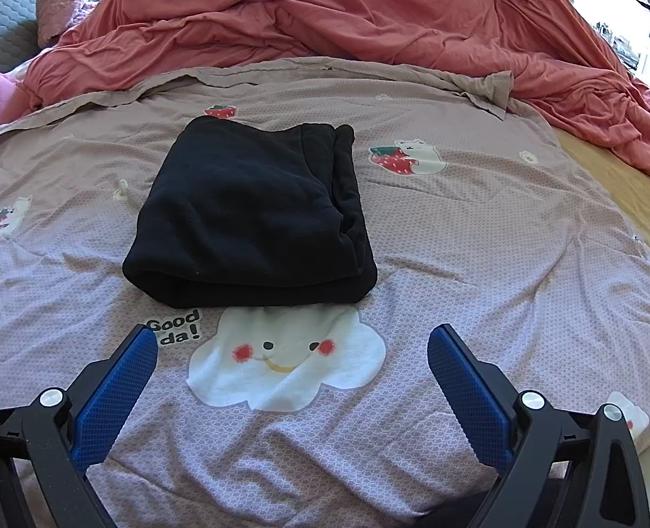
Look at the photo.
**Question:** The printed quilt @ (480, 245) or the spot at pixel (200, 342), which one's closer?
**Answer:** The spot at pixel (200, 342)

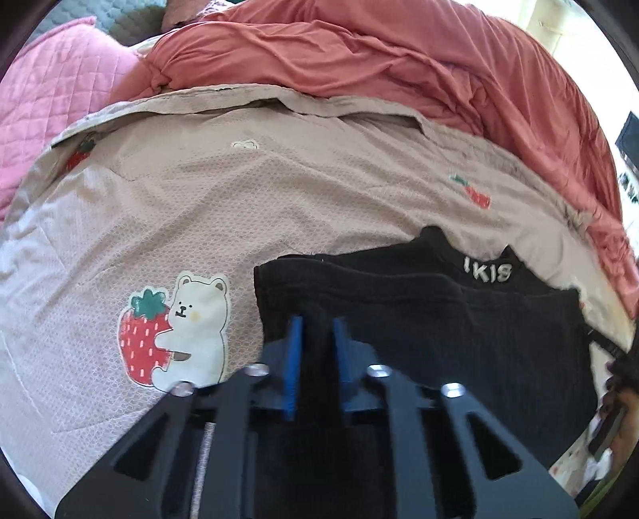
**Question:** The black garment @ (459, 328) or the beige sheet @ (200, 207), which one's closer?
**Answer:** The black garment

